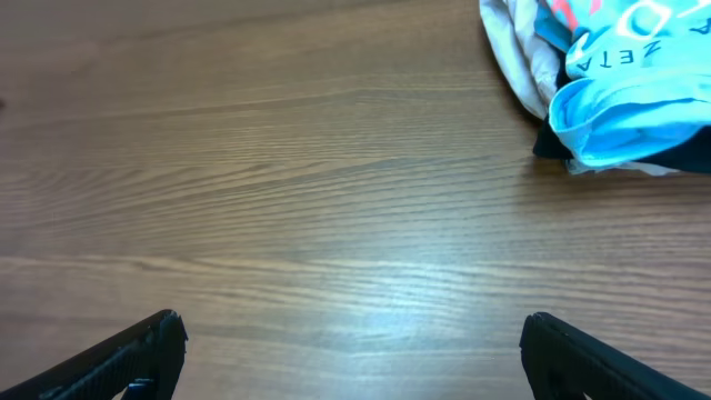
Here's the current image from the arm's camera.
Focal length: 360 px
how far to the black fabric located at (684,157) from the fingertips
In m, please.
approx. 0.336 meters

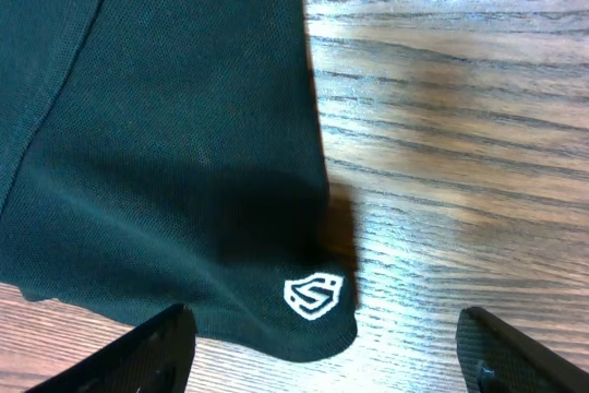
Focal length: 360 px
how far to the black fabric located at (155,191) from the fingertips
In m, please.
approx. 0.078 meters

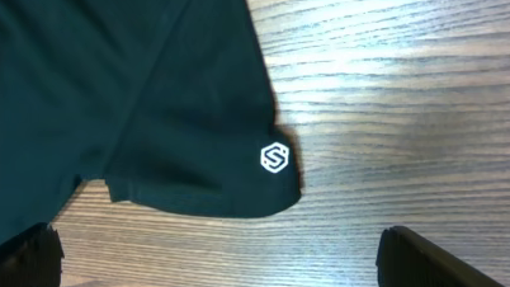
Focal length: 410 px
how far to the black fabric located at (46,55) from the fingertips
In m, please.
approx. 0.289 meters

